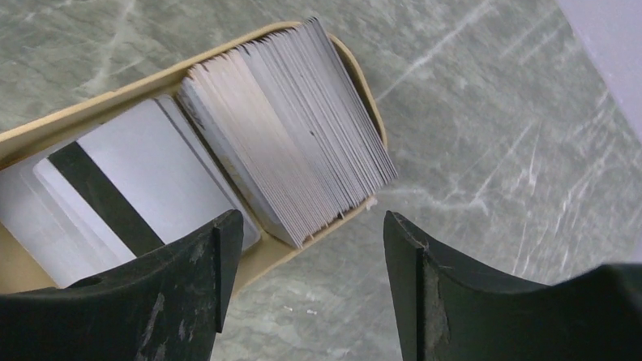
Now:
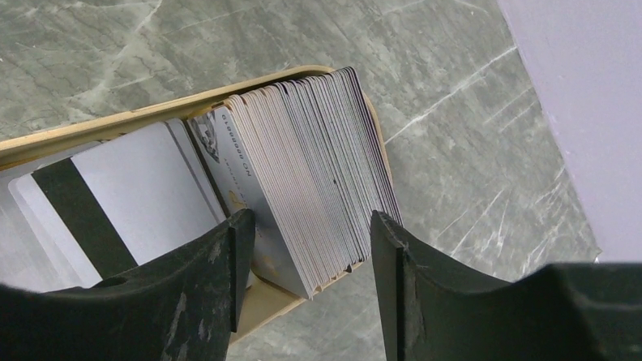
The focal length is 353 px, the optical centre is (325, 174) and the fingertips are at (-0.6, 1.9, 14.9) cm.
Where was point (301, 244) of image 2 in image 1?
[285, 199]
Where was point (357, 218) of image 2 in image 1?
[342, 166]
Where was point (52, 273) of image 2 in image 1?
[82, 240]
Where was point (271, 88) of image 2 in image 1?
[232, 51]
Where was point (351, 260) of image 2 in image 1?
[340, 207]
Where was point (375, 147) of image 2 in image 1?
[355, 94]
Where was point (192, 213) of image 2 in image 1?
[194, 180]
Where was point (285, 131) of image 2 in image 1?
[253, 91]
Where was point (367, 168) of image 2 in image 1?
[346, 116]
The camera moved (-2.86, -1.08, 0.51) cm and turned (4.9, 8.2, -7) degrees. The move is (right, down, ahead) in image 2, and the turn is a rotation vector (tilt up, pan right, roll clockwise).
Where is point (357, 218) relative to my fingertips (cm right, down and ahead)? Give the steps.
Same point in image 1: (342, 166)
Lens distortion: small
With the camera's turn undone = (342, 166) rotated by (-4.9, -8.2, 7) degrees = (290, 195)
Shift in x = 290 - 357 = -67 px
Pixels from centre = 290 - 325 = -35 px
Depth = (focal length × move right - pixels from centre × move ahead) / shift = (353 × (-2.86) - (-35) × 0.51) / (-67) = (-1009.58 - (-17.85)) / (-67) = -991.73 / (-67) = 14.8 cm
Right of the camera = (x - centre x) × depth / focal length = (357 - 325) × 14.8 / 353 = 1.3 cm
Down from the camera = (y - centre y) × depth / focal length = (218 - 174) × 14.8 / 353 = 1.8 cm
From the fingertips = (right, down, depth) - fingertips = (1.3, 1.8, 14.8) - (-0.6, 1.9, 14.9) = (1.9, -0.1, -0.1) cm
Between the fingers? yes
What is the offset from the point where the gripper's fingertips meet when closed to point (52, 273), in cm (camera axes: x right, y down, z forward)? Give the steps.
Same point in image 1: (82, 240)
Lens distortion: small
With the camera's turn undone = (82, 240) rotated by (-4.9, -8.2, 7) degrees = (-16, 244)
Shift in x = -16 - 52 = -68 px
Pixels from centre = -16 - 325 = -341 px
Depth = (focal length × move right - pixels from centre × move ahead) / shift = (353 × (-2.86) - (-341) × 0.51) / (-68) = (-1009.58 - (-173.91)) / (-68) = -835.67 / (-68) = 12.3 cm
Right of the camera ≈ -9.7 cm
Down from the camera ≈ 3.5 cm
From the fingertips = (right, down, depth) - fingertips = (-9.7, 3.5, 12.3) - (-0.6, 1.9, 14.9) = (-9.1, 1.6, -2.6) cm
Between the fingers? no
